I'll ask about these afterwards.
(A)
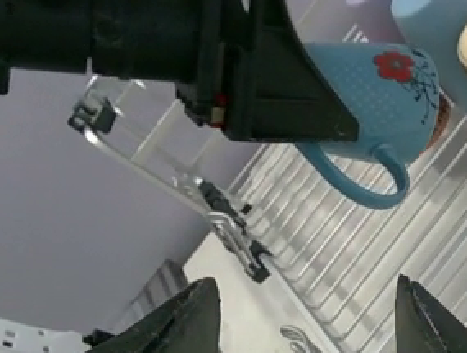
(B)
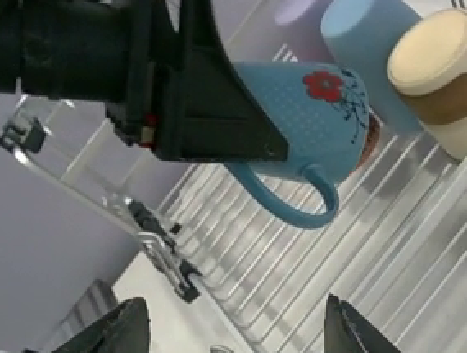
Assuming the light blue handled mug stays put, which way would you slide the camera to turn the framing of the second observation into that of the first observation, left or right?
left
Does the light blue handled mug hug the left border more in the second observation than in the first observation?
yes
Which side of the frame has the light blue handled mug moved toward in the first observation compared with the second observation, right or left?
right
